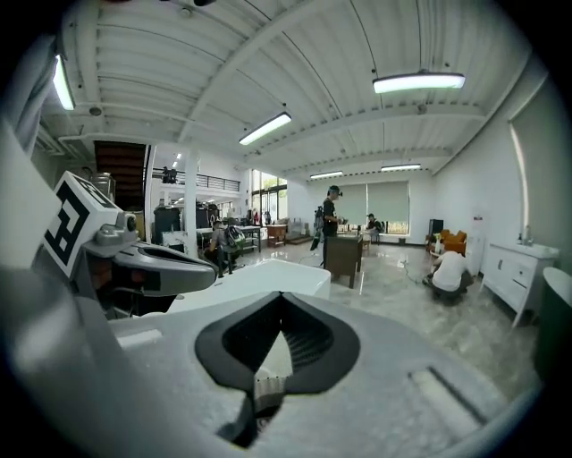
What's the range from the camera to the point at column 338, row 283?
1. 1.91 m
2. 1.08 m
1
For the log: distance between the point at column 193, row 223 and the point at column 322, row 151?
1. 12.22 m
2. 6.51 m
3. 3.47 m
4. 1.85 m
3
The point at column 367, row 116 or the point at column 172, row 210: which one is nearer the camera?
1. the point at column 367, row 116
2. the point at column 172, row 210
1
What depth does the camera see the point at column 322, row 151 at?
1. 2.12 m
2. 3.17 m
2
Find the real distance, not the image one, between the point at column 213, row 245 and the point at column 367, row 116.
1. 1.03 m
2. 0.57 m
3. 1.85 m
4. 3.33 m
4
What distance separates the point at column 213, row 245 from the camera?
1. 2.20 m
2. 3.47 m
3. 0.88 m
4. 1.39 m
1
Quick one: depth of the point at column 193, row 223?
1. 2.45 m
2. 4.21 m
1
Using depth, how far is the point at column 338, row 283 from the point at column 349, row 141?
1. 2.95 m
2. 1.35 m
1
